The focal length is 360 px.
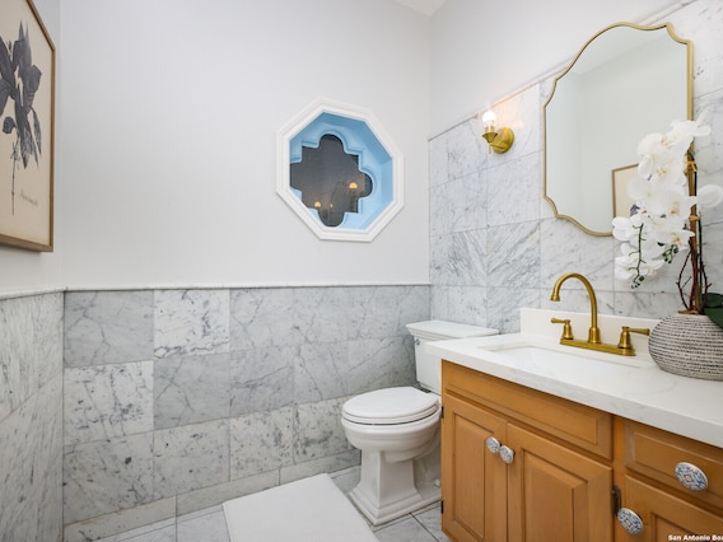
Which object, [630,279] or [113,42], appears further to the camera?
[113,42]

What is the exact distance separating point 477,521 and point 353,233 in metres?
1.53

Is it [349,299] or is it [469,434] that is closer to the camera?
[469,434]

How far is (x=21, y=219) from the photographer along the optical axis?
115 cm

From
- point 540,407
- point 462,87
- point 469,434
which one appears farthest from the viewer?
point 462,87

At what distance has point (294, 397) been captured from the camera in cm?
201

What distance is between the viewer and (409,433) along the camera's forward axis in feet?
5.47

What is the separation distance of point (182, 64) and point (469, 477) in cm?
229

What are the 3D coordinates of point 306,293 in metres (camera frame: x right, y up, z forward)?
(-0.31, -0.13, 2.06)

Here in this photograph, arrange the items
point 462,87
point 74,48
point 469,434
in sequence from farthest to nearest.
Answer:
point 462,87 > point 74,48 > point 469,434

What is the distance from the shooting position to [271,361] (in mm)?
1966

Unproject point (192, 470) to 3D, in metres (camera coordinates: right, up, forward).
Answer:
(-0.83, -0.99, 1.79)

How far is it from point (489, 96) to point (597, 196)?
89 cm

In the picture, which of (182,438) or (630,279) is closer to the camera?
(630,279)

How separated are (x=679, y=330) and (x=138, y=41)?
249 centimetres

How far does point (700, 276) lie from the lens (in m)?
1.15

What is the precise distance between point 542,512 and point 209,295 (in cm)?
164

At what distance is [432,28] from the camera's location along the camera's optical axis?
2469mm

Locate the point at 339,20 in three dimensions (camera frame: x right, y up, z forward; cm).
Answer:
(-13, 155, 221)

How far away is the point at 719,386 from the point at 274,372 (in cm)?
179

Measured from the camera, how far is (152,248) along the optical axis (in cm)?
175

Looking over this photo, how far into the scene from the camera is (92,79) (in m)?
1.66

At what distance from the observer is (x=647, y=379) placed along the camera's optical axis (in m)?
0.99
